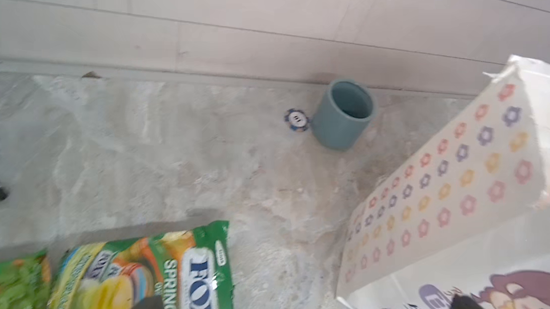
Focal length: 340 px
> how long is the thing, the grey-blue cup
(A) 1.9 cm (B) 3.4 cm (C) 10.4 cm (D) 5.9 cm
(C) 10.4 cm
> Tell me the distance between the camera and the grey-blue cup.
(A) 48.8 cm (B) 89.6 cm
(A) 48.8 cm
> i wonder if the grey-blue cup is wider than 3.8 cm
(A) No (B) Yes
(B) Yes
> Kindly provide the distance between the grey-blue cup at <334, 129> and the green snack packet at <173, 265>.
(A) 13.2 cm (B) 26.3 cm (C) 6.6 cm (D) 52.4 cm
(B) 26.3 cm
